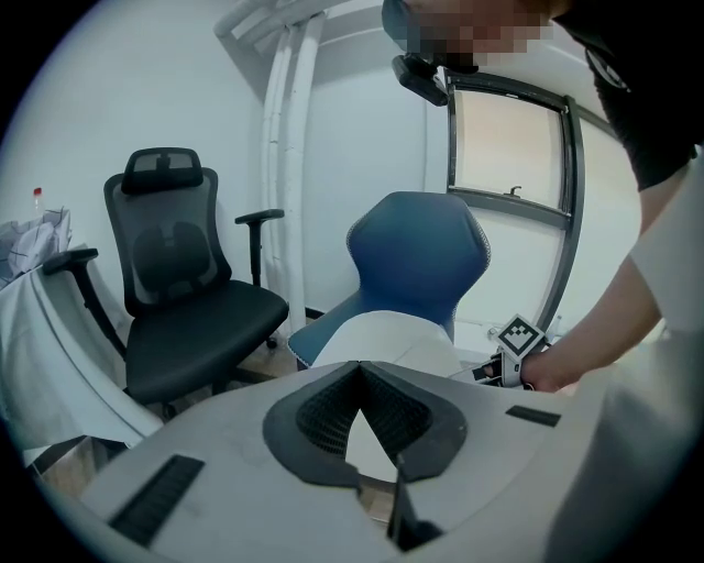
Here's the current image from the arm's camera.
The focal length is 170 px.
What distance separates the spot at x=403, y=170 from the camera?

635 mm

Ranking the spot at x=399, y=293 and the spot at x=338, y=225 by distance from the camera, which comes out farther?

The spot at x=338, y=225

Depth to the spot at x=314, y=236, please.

920 mm

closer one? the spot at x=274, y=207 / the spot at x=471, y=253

The spot at x=471, y=253

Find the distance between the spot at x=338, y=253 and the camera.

896 mm

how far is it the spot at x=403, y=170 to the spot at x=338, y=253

521 mm

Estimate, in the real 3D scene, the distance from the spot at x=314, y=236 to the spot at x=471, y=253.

777 mm

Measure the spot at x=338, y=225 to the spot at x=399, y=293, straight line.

492 mm

